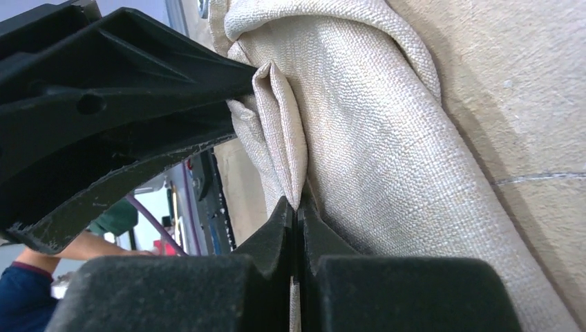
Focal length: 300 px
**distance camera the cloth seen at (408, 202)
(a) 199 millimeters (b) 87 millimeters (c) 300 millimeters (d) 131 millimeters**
b

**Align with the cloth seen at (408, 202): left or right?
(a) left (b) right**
b

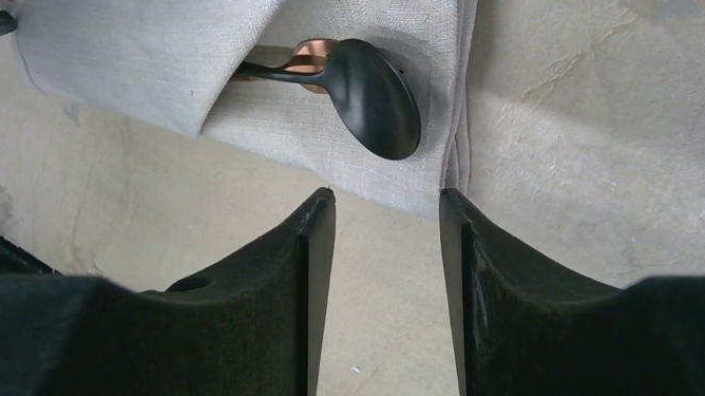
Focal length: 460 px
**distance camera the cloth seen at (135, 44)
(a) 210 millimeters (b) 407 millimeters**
a

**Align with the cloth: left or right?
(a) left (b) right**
a

